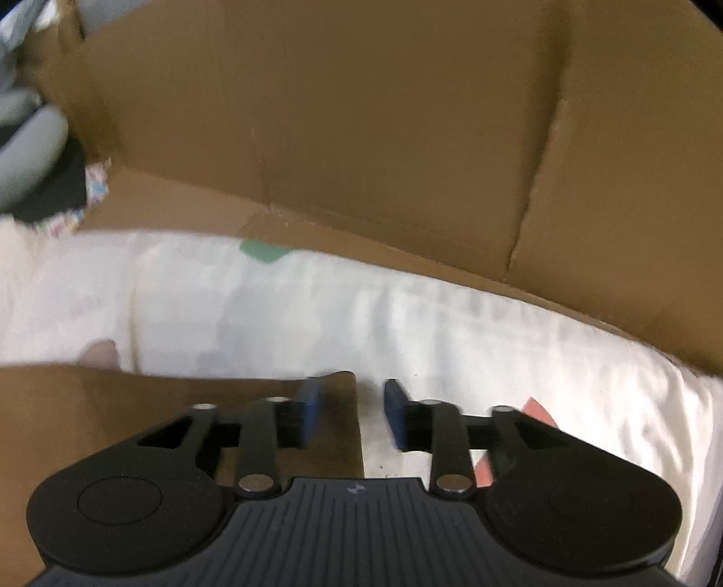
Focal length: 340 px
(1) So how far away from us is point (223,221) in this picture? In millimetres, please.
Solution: 287 millimetres
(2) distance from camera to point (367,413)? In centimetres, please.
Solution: 16.9 centimetres
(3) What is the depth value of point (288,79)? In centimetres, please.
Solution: 16.5 centimetres
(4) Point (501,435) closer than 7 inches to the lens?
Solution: yes
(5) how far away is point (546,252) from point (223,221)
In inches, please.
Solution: 10.6 inches
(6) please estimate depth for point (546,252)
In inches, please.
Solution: 7.3 inches
